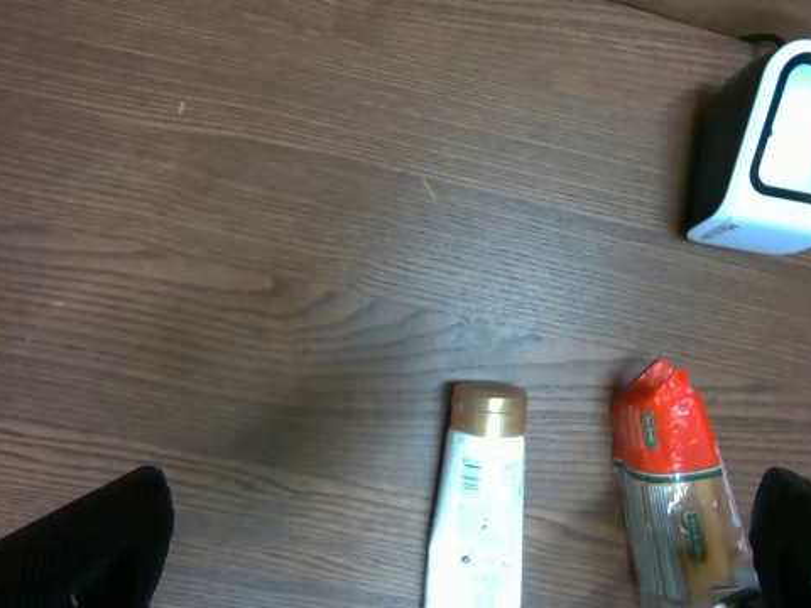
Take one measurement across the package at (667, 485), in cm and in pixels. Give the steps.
True size: about 6.8 cm
Opposite edges: (622, 494), (725, 475)
Apparent size = sqrt((725 - 622)^2 + (494 - 475)^2) = 105 px
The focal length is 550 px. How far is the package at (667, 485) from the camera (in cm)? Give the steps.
Distance from the camera = focal length * true size / apparent size = 550 * 6.8 / 105 = 35.6 cm
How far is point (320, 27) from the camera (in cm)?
37.9
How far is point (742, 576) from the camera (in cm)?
34.8
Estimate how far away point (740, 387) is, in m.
0.408
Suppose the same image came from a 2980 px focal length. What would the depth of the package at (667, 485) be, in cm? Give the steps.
Distance from the camera = focal length * true size / apparent size = 2980 * 6.8 / 105 = 193.0 cm
